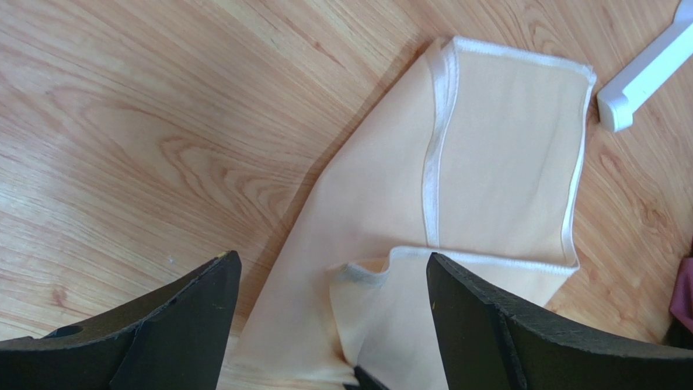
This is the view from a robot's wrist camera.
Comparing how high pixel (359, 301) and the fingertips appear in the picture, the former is lower.
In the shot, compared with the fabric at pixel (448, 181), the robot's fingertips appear lower.
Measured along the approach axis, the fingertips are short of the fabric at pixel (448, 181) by 104 millimetres.
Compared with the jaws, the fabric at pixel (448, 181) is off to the right.
